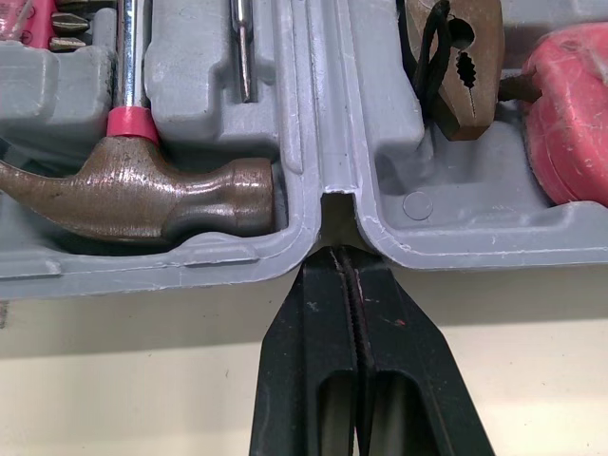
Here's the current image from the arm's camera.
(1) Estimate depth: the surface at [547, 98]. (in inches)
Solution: Roughly 3.6 in
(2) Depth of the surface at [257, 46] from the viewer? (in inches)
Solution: Roughly 3.8 in
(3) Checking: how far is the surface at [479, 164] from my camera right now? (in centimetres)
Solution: Roughly 9.7 cm
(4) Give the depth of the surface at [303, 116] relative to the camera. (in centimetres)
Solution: Roughly 8.9 cm
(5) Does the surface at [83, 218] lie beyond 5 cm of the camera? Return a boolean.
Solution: True
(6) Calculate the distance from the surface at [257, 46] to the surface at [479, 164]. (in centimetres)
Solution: Roughly 6.5 cm
